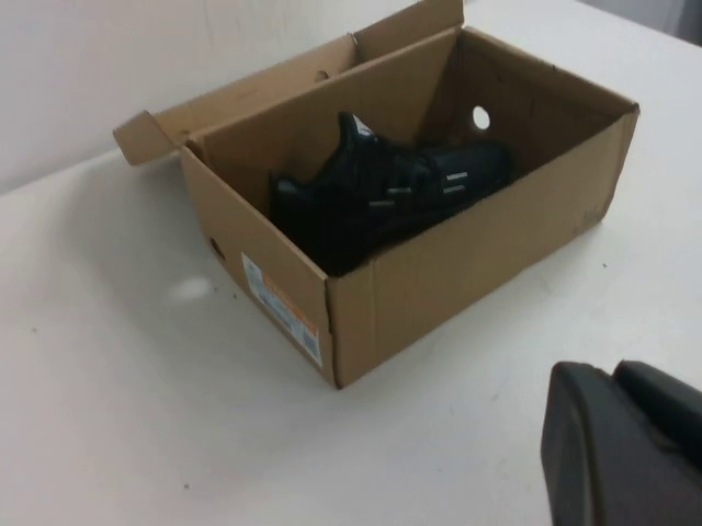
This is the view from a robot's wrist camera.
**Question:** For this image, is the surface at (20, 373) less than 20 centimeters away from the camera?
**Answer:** No.

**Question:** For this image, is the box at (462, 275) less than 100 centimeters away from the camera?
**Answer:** Yes.

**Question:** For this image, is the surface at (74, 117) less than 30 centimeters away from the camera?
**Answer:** No.

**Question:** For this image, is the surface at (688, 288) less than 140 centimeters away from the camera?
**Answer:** Yes.

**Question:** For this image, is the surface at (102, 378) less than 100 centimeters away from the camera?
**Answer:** Yes.

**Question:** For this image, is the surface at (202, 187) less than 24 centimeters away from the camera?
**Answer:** No.

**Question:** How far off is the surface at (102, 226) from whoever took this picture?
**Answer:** Close to 66.6 centimeters.

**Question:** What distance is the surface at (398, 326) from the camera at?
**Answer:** Close to 49.4 centimeters.

